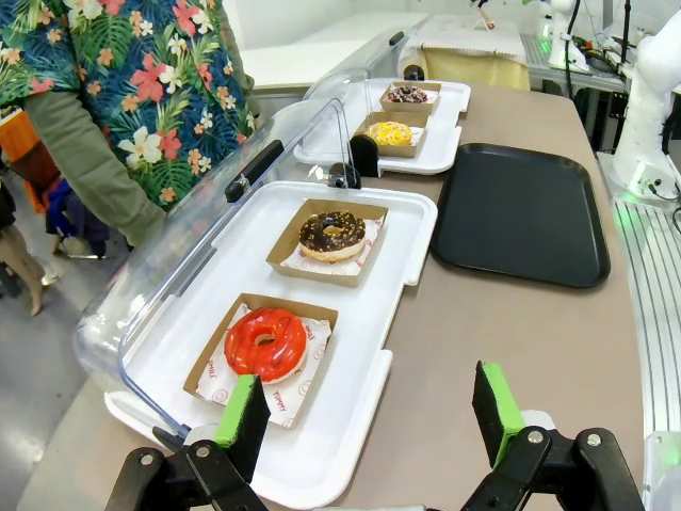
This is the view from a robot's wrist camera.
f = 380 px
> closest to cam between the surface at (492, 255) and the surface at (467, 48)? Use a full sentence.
Checking the surface at (492, 255) against the surface at (467, 48), the one with less depth is the surface at (492, 255).
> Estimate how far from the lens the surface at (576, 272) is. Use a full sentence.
The camera sees the surface at (576, 272) at a depth of 454 millimetres.
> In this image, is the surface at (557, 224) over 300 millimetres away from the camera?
Yes.
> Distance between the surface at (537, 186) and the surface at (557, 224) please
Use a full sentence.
distance from the surface at (537, 186) to the surface at (557, 224) is roughly 103 millimetres
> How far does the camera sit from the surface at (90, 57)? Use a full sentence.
The distance between the camera and the surface at (90, 57) comes out to 448 millimetres.
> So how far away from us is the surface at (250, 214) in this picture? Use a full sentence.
Seen from the camera, the surface at (250, 214) lies at a depth of 629 millimetres.
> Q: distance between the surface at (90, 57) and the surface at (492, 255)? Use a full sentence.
Measured point to point, the surface at (90, 57) and the surface at (492, 255) are 669 millimetres apart.
